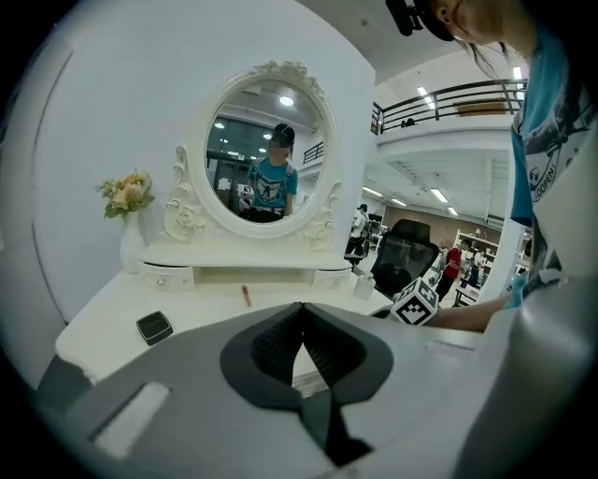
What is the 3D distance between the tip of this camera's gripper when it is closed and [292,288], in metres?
0.39

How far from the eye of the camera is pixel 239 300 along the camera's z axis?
360 mm

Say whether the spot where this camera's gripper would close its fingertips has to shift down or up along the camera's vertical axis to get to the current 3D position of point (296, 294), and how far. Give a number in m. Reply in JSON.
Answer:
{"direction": "down", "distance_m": 0.137}

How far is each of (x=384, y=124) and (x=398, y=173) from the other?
3.994 feet

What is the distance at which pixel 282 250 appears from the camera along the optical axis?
0.56 m

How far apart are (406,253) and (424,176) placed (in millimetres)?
3294

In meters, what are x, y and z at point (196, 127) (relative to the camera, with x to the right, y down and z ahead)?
(-0.328, -0.348, 0.317)

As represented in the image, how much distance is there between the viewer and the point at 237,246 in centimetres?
48.5

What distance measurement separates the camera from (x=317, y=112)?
0.47 metres

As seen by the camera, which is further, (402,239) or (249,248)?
(402,239)

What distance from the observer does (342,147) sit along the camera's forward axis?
0.53 m

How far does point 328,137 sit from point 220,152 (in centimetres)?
42.0

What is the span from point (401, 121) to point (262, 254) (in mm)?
3608

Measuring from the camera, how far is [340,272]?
517 mm

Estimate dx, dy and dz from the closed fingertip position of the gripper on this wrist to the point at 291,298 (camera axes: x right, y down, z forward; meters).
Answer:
(-0.035, 0.141, 0.313)

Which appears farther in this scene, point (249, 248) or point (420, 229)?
point (420, 229)

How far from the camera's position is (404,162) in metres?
2.46

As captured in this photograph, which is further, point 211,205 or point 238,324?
point 211,205

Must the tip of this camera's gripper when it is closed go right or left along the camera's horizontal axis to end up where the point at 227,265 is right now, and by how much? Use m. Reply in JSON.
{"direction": "left", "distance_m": 0.217}

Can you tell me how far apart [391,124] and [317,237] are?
342.4 cm

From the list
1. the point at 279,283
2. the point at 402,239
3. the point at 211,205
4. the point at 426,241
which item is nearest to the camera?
the point at 211,205

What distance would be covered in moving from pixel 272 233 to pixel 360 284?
380 mm

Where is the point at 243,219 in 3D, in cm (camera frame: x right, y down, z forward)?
(-20.4, -6.5, 48.2)

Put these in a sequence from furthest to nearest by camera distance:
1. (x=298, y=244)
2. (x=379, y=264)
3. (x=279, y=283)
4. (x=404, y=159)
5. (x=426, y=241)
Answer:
(x=404, y=159) > (x=379, y=264) > (x=426, y=241) > (x=298, y=244) > (x=279, y=283)

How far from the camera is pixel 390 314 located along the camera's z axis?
0.27 metres

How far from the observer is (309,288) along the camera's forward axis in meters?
0.50

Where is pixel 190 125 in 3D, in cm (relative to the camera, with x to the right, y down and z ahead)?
(-35.0, -35.5, 30.7)
